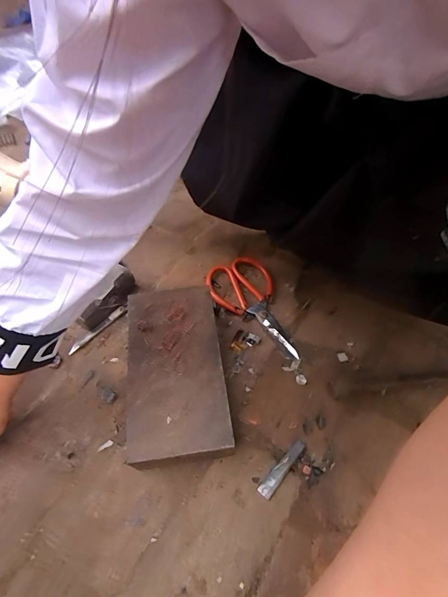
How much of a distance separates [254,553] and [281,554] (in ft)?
0.097

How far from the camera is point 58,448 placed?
17.25 inches

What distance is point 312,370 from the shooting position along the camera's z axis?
493 mm

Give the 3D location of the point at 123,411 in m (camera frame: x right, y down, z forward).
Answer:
(-0.136, 0.153, 0.469)

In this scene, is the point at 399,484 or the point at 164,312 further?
the point at 164,312

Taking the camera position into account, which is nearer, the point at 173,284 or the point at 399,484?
the point at 399,484

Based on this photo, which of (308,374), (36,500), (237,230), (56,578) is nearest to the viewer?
(56,578)

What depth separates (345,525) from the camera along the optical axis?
387mm

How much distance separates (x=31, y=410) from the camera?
0.466 metres

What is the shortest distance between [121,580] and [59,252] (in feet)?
1.121

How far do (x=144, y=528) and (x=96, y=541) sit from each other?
0.054 m

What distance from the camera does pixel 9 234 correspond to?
0.286 metres

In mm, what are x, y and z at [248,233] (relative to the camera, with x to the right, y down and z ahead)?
(47, -124, 665)

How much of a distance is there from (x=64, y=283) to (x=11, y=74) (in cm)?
99.1

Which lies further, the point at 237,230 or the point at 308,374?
the point at 237,230

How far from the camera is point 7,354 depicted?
0.348 metres

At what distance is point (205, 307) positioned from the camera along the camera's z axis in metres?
0.485

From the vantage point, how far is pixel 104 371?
49.7cm

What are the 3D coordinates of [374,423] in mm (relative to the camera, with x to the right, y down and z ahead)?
(194, 161, 448)

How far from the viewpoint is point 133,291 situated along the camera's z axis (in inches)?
22.81

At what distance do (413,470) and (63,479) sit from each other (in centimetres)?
38.5

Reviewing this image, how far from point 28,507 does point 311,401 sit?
1.196 ft

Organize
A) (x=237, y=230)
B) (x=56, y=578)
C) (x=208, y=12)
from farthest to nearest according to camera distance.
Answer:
(x=237, y=230) > (x=56, y=578) > (x=208, y=12)
